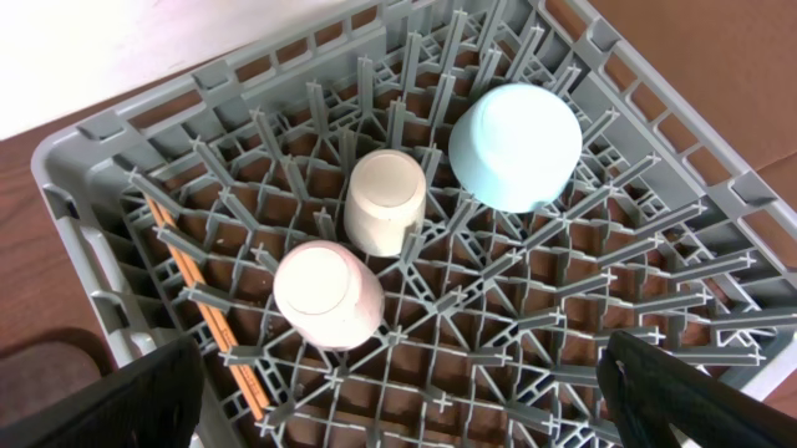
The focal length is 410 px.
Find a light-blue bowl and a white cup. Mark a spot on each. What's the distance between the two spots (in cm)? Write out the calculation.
Light-blue bowl: pixel (516, 135), depth ≈ 33.7 cm
White cup: pixel (386, 197), depth ≈ 29.9 cm
Gap across the image ≈ 12.0 cm
Depth gap = 33.7 - 29.9 = 3.8 cm
Distance = √(gap across the image² + depth gap²) = √(12.0² + 3.8²) = 12.6 cm
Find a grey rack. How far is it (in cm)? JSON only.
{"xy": [640, 256], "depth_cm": 39.0}
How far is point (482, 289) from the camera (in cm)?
37.6
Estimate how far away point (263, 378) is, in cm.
34.2
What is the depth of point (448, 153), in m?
0.380
